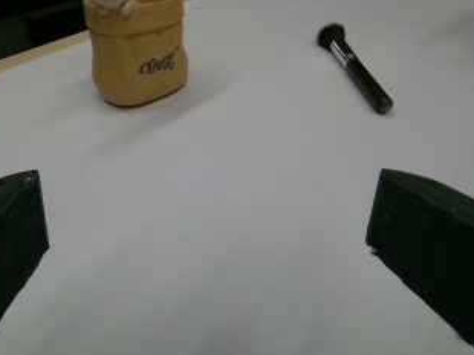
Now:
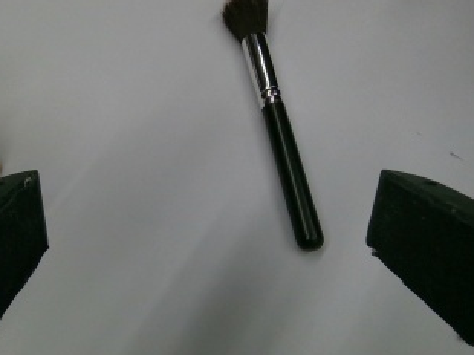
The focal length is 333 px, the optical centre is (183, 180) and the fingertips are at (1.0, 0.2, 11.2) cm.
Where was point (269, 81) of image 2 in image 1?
[348, 52]
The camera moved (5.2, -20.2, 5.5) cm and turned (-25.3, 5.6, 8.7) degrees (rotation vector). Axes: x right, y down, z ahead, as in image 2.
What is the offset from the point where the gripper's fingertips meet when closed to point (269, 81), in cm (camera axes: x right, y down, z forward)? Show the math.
In image 1: (348, 52)
Lens distortion: small
Without the rotation = (348, 52) rotated by (25.3, -5.6, -8.7) degrees = (319, -188)
Parallax in y = -188 - 81 = -269 px
Pixels from centre = -188 - 180 = -368 px
Depth = (focal length × move down - pixels from centre × move ahead) / parallax = (333 × (-20.2) - (-368) × 5.5) / (-269) = (-6726.6 - (-2024)) / (-269) = -4702.6 / (-269) = 17.5 cm
Right of the camera = (x - centre x) × depth / focal length = (269 - 183) × 17.5 / 333 = 4.5 cm
Down from the camera = (y - centre y) × depth / focal length = (81 - 180) × 17.5 / 333 = -5.2 cm
From the fingertips = (right, down, depth) - fingertips = (4.5, -5.2, 17.5) - (1.0, 0.2, 11.2) = (3.5, -5.4, 6.3) cm
If I closed now, would that point be between the fingertips? no
